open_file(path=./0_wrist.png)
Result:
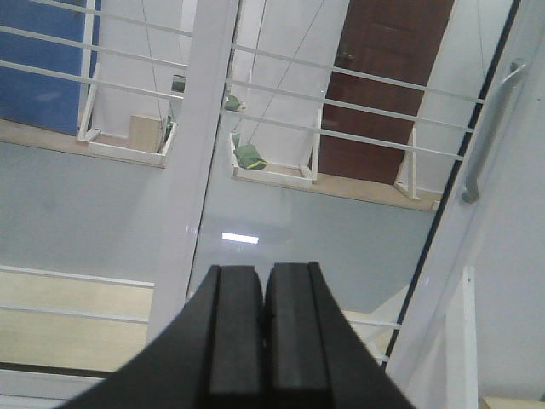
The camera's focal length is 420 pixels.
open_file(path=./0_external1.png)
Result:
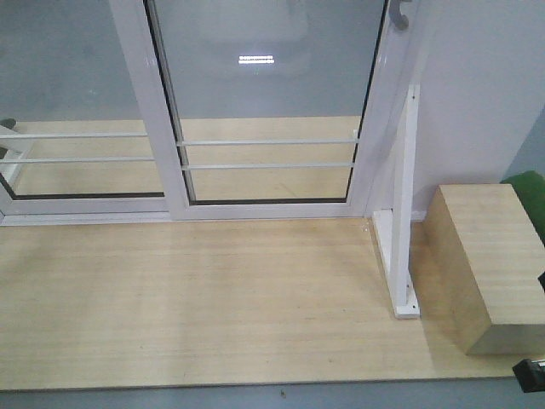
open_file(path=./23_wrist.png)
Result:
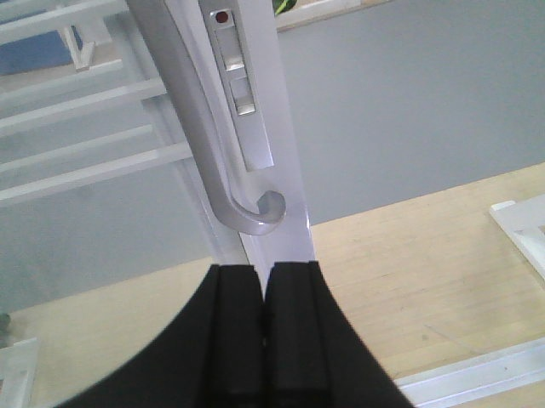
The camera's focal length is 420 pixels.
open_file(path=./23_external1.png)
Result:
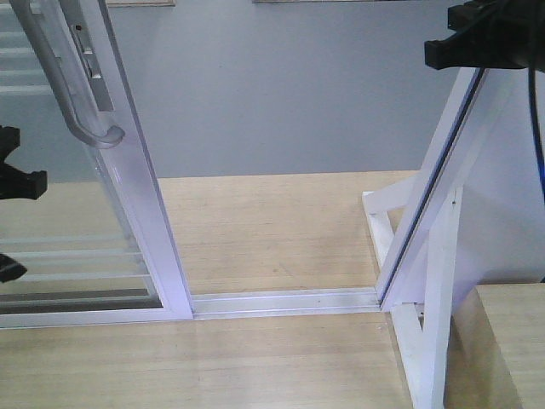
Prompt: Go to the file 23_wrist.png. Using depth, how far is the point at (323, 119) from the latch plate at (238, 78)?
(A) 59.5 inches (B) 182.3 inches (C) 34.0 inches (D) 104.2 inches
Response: A

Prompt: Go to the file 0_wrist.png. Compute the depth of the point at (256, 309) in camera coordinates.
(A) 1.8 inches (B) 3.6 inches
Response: B

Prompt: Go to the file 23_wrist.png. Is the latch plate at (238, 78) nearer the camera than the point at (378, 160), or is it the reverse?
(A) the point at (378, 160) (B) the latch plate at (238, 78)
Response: B

